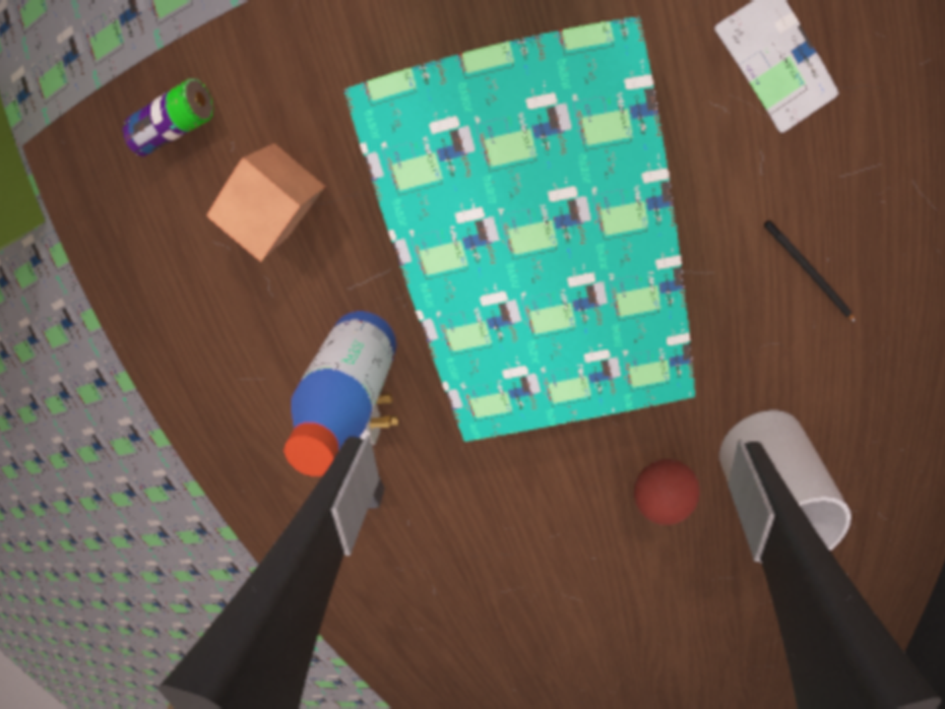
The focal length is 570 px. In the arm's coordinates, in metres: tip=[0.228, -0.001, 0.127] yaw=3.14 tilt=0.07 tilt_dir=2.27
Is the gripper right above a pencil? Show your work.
Pencil: pixel (808, 268)
Where the gripper would land: (542, 243)
Offset right in the image ≈ 0.199 m
Offset up in the image ≈ -0.035 m
Image right, in the arm's axes = (cos(yaw), sin(yaw)) = (cos(3.14), sin(3.14)) = (-1.000, 0.002)
Image up, in the arm's axes = (-sin(yaw), cos(yaw)) = (-0.002, -1.000)
Move = offset right × image right + offset up × image up = 0.199 × (-1.000, 0.002) + (-0.035) × (-0.002, -1.000) = (-0.199, 0.035) m
New position = tip + move = (0.228, -0.001) + (-0.199, 0.035) = (0.029, 0.034) m
Length of the move = √((-0.199)² + 0.035²) = 0.202 m
Lined up (within 0.02 m)? 0.202 ≥ 0.02, so no
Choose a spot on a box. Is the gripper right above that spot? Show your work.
Box: pixel (534, 225)
Where the gripper would land: (542, 243)
Offset right in the image ≈ -0.004 m
Offset up in the image ≈ 0.010 m
Image right, in the arm's axes = (cos(yaw), sin(yaw)) = (cos(3.14), sin(3.14)) = (-1.000, 0.002)
Image up, in the arm's axes = (-sin(yaw), cos(yaw)) = (-0.002, -1.000)
Move = offset right × image right + offset up × image up = -0.004 × (-1.000, 0.002) + 0.010 × (-0.002, -1.000) = (0.004, -0.010) m
New position = tip + move = (0.228, -0.001) + (0.004, -0.010) = (0.232, -0.011) m
Length of the move = √(0.004² + (-0.010)²) = 0.011 m
Lined up (within 0.02 m)? 0.011 < 0.02, so yes
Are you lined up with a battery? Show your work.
Battery: pixel (168, 117)
Where the gripper would land: (542, 243)
Offset right in the image ≈ -0.245 m
Offset up in the image ≈ 0.093 m
Image right, in the arm's axes = (cos(yaw), sin(yaw)) = (cos(3.14), sin(3.14)) = (-1.000, 0.002)
Image up, in the arm's axes = (-sin(yaw), cos(yaw)) = (-0.002, -1.000)
Move = offset right × image right + offset up × image up = -0.245 × (-1.000, 0.002) + 0.093 × (-0.002, -1.000) = (0.245, -0.093) m
New position = tip + move = (0.228, -0.001) + (0.245, -0.093) = (0.473, -0.094) m
Length of the move = √(0.245² + (-0.093)²) = 0.262 m
Lined up (within 0.02 m)? 0.262 ≥ 0.02, so no
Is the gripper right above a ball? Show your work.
Ball: pixel (666, 491)
Where the gripper would land: (542, 243)
Offset right in the image ≈ 0.100 m
Offset up in the image ≈ -0.211 m
Image right, in the arm's axes = (cos(yaw), sin(yaw)) = (cos(3.14), sin(3.14)) = (-1.000, 0.002)
Image up, in the arm's axes = (-sin(yaw), cos(yaw)) = (-0.002, -1.000)
Move = offset right × image right + offset up × image up = 0.100 × (-1.000, 0.002) + (-0.211) × (-0.002, -1.000) = (-0.100, 0.211) m
New position = tip + move = (0.228, -0.001) + (-0.100, 0.211) = (0.128, 0.210) m
Length of the move = √((-0.100)² + 0.211²) = 0.233 m
Lined up (within 0.02 m)? 0.233 ≥ 0.02, so no
